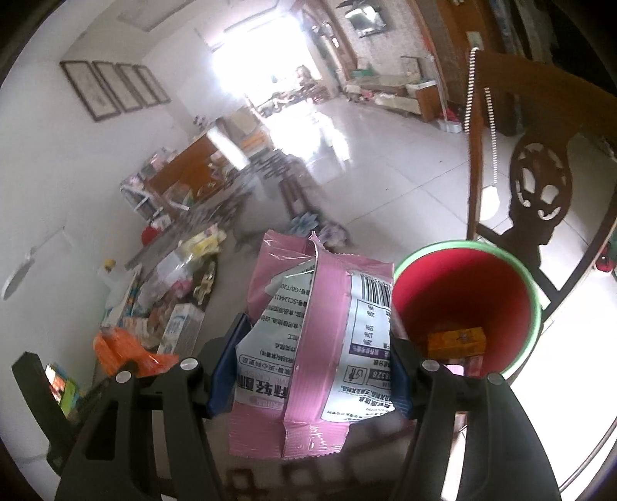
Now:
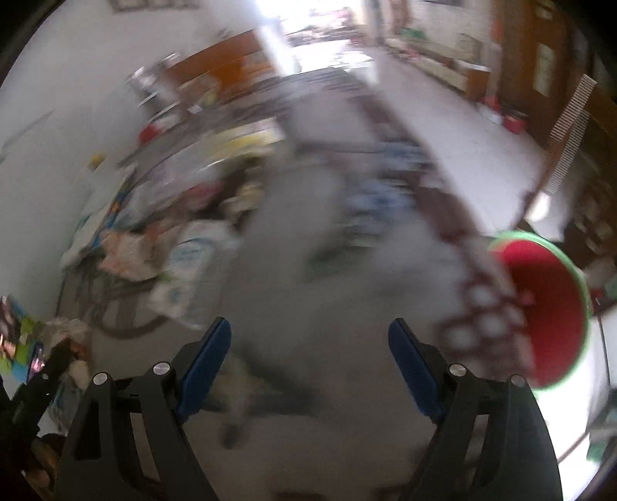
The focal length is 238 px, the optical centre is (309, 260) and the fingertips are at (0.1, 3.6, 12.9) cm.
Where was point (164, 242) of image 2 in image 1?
[162, 321]
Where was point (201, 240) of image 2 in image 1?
[182, 316]
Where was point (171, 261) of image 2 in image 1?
[166, 331]
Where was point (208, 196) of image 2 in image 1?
[186, 287]
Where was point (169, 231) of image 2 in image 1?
[165, 313]
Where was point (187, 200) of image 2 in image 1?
[175, 291]
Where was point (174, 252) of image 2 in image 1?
[168, 325]
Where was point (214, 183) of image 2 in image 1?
[187, 278]
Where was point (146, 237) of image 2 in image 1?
[152, 319]
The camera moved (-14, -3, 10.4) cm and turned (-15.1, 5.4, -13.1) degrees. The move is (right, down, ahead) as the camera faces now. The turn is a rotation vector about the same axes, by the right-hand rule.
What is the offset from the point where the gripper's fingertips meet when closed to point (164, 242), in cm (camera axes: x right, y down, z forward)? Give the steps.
In image 1: (162, 321)
Lens distortion: too large to triangulate
Depth by eye: about 24.9 cm
Right of the camera: about -17.6 cm
Down from the camera: about -2.1 cm
From the fingertips = (right, down, depth) - fingertips = (-17.6, -2.1, 24.9) - (0.1, 3.6, 12.9) = (-17.7, -5.7, 12.0) cm
Would closing now pinch that exact spot? no
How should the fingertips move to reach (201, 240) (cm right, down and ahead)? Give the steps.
In image 1: (182, 316)
Lens distortion: too large to triangulate
Depth by eye: about 22.4 cm
Right of the camera: about -10.9 cm
Down from the camera: about -2.0 cm
From the fingertips = (right, down, depth) - fingertips = (-10.9, -2.0, 22.4) - (0.1, 3.6, 12.9) = (-11.0, -5.6, 9.5) cm
Would closing now pinch that exact spot? no
